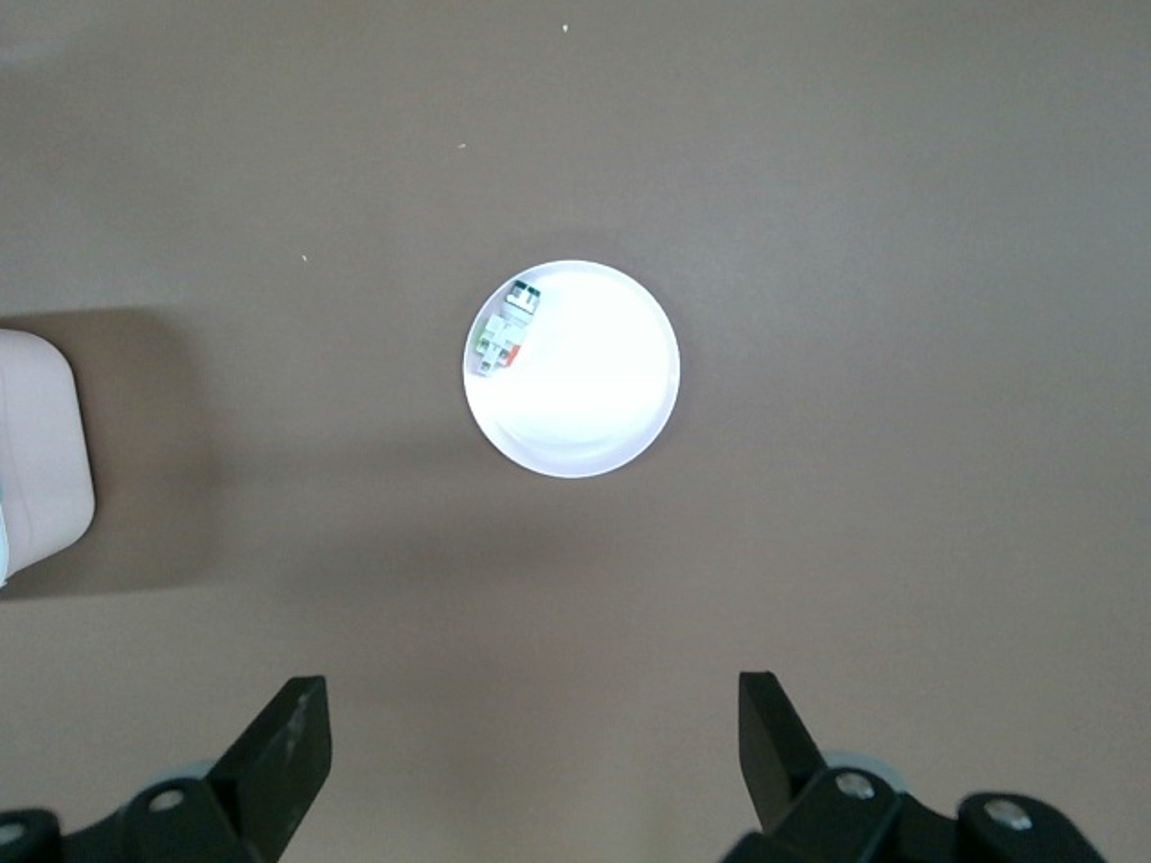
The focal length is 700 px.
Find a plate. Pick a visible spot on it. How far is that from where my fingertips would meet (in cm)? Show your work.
Where the fingertips would meet: pixel (533, 687), depth ≈ 16.4 cm
Plate: pixel (585, 396), depth ≈ 60.7 cm
Forward = object depth - fingertip depth = 60.7 - 16.4 = 44.3 cm
Right of the fingertips ≈ 1.6 cm
Down from the fingertips ≈ -9.3 cm
Total distance = sqrt(forward^2 + right^2 + down^2) = sqrt(44.3^2 + 1.6^2 + (-9.3)^2) = 45.3 cm
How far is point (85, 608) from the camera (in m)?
0.647
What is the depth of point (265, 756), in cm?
11.9
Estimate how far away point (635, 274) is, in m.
0.598
